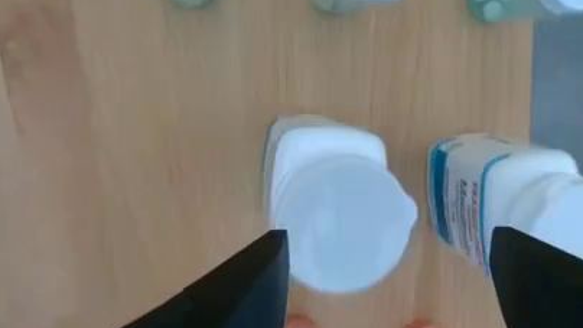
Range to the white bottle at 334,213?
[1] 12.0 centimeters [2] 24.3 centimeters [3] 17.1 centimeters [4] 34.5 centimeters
[1]
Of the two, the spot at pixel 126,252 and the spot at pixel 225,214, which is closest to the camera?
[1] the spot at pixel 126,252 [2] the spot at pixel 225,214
[2]
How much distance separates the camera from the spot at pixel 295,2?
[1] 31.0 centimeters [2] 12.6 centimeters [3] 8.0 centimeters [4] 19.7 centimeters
[4]
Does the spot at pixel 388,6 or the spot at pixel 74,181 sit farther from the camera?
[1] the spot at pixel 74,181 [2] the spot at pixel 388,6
[1]
